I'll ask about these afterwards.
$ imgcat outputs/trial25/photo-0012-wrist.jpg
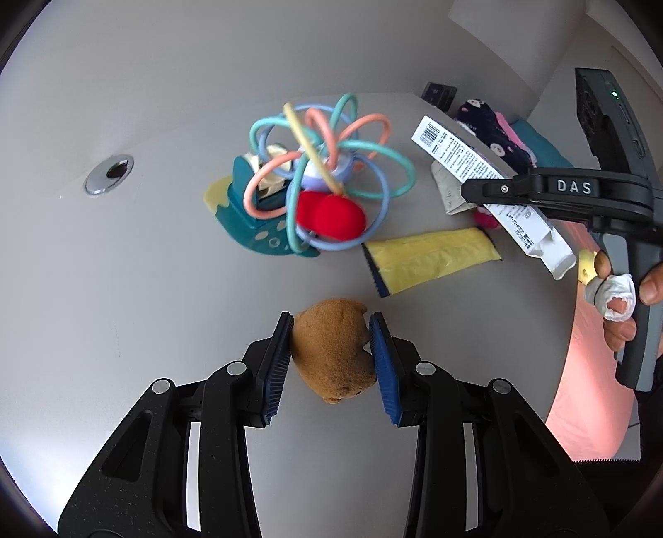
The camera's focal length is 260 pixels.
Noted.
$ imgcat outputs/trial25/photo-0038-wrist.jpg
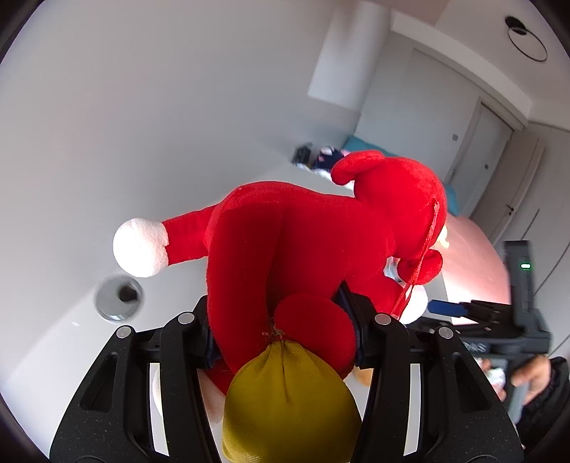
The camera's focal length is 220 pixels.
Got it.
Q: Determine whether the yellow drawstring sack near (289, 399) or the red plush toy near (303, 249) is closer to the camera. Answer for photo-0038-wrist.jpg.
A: The yellow drawstring sack.
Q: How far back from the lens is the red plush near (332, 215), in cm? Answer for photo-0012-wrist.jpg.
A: It's 15.0 cm away.
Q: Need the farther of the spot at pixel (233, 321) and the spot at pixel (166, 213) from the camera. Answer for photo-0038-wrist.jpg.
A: the spot at pixel (166, 213)
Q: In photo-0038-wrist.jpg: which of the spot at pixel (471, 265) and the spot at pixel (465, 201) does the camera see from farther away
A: I'd go with the spot at pixel (465, 201).
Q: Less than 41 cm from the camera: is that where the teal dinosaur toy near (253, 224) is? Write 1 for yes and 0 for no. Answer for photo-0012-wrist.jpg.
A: 1
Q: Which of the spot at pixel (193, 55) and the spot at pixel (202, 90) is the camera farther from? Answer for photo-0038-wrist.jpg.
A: The spot at pixel (202, 90) is deeper.
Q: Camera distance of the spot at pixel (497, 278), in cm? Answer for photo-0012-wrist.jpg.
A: Somewhere near 22.2 cm.
